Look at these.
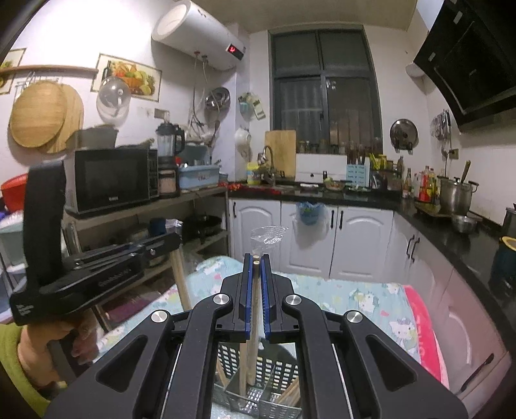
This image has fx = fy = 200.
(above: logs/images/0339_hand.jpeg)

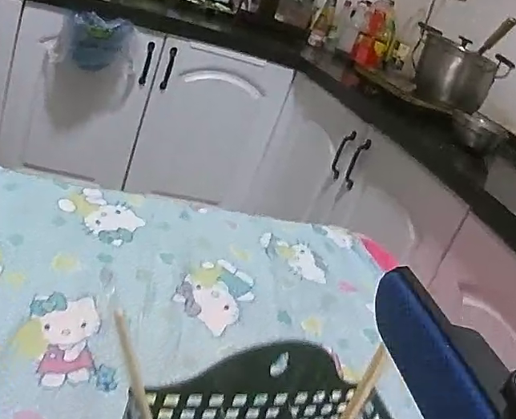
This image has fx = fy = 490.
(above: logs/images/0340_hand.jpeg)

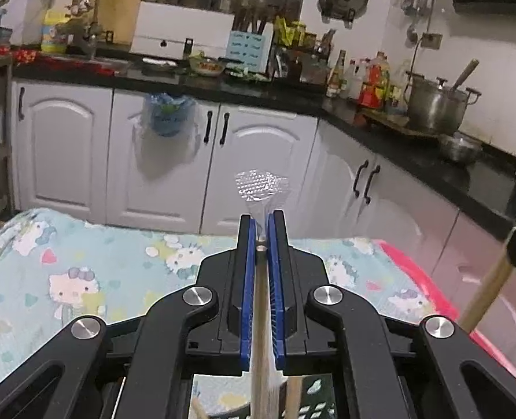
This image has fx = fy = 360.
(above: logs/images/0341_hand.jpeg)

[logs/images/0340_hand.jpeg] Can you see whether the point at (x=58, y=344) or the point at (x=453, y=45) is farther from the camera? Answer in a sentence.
In terms of distance to the camera, between the point at (x=58, y=344) and the point at (x=453, y=45) the larger belongs to the point at (x=453, y=45).

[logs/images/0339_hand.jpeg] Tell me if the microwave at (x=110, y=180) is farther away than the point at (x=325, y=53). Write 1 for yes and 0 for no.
0

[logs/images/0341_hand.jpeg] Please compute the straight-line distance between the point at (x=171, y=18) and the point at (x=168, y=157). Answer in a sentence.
Measured in 3D, the distance from the point at (x=171, y=18) to the point at (x=168, y=157) is 0.79 m.

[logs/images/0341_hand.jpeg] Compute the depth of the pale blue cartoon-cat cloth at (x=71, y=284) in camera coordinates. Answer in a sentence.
The pale blue cartoon-cat cloth at (x=71, y=284) has a depth from the camera of 0.47 m.

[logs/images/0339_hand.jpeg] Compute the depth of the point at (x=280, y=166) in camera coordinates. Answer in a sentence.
Seen from the camera, the point at (x=280, y=166) lies at a depth of 1.88 m.

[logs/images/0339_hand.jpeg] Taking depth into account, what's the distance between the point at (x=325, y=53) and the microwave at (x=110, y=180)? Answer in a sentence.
The vector from the point at (x=325, y=53) to the microwave at (x=110, y=180) has a length of 2.31 m.

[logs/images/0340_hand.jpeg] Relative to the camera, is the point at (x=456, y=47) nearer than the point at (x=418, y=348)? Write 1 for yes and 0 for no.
0

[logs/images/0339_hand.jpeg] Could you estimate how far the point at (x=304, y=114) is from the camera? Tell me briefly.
The point at (x=304, y=114) sits 1.87 m from the camera.

